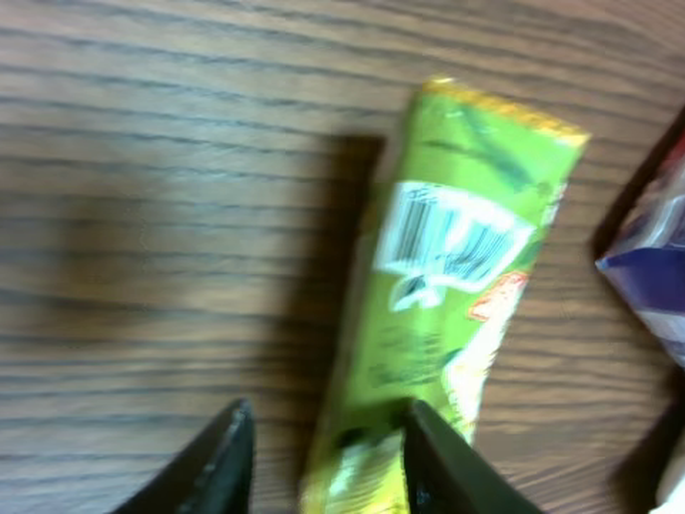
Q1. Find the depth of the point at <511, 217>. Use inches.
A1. Approx. 4.2 in.

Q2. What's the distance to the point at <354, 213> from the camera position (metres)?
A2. Approx. 0.149 m.

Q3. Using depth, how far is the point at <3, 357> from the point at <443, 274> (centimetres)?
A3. Approx. 10.7 cm.

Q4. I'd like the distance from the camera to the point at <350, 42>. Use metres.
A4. Approx. 0.144 m.

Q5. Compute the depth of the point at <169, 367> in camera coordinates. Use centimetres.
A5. Approx. 12.7 cm.

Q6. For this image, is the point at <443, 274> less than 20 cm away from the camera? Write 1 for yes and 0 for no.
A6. 1

